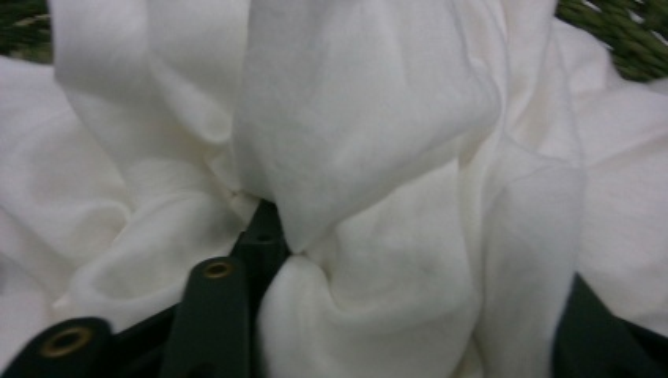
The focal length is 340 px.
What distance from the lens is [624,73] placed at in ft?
0.76

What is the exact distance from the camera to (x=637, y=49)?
24.3 cm

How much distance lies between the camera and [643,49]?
243 mm

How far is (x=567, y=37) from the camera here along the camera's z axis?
0.770 ft

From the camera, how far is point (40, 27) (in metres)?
0.21
